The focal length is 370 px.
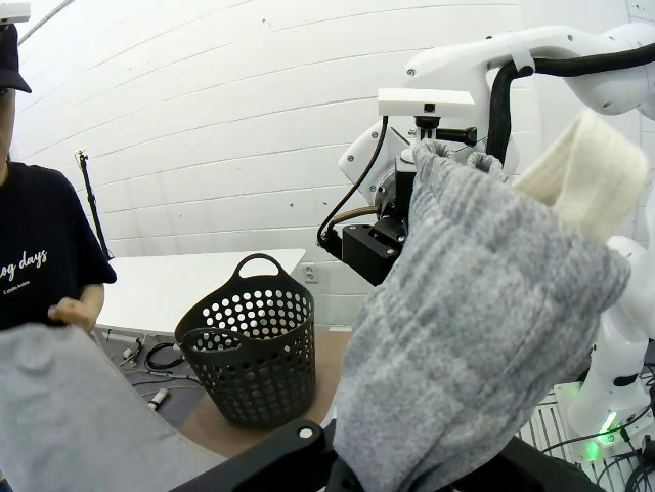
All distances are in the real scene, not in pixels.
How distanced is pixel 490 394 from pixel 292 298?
639 millimetres

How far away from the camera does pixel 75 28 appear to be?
168.4 cm

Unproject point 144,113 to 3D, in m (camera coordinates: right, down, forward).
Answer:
(-1.010, -0.766, 1.795)

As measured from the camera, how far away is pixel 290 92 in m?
1.614

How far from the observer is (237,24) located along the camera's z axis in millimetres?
1545

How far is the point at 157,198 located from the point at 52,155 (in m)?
1.047

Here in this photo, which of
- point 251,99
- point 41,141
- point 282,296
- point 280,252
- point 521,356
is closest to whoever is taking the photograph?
point 521,356

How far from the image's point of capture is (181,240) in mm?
1991

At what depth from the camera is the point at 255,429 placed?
0.596m

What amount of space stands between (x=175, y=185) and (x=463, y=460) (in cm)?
205.3

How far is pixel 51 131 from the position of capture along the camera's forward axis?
1987 millimetres

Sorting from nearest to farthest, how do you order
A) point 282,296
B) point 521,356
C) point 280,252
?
point 521,356 < point 282,296 < point 280,252

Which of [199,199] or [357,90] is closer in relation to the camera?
[357,90]

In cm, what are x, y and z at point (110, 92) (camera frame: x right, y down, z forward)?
(-128.4, -93.8, 179.7)

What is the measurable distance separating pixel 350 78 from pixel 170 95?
96.0 cm

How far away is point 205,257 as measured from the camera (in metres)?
1.429

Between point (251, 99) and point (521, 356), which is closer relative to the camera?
point (521, 356)

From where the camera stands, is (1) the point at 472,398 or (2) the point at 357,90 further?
(2) the point at 357,90

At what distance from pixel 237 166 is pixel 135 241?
0.878 meters

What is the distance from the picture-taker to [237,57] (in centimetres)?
160.7

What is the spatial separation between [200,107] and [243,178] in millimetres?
446

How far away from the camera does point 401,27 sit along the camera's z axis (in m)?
1.406

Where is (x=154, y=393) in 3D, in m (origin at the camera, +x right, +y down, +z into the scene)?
(-0.947, 0.778, 1.784)
